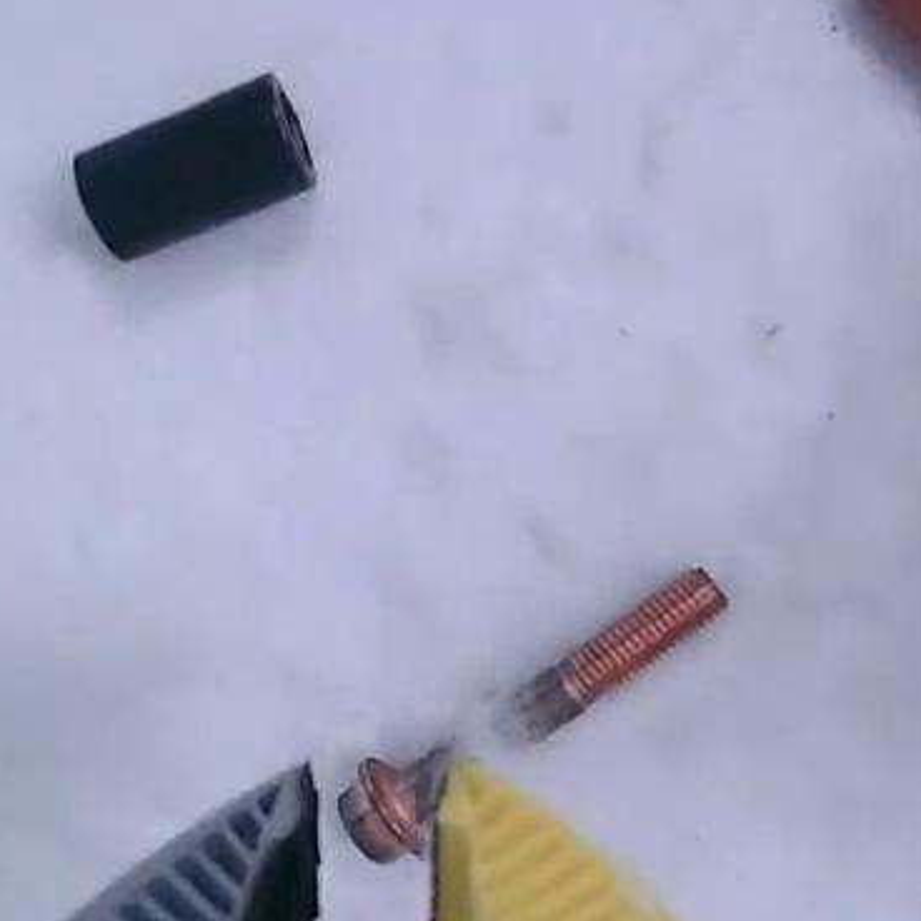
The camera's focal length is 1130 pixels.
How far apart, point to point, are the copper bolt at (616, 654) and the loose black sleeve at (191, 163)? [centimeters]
9.7
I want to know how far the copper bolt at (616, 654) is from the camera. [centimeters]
17.9
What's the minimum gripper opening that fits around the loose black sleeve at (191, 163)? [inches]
0.7
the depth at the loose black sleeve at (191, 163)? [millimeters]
160
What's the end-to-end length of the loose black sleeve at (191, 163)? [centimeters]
3.3
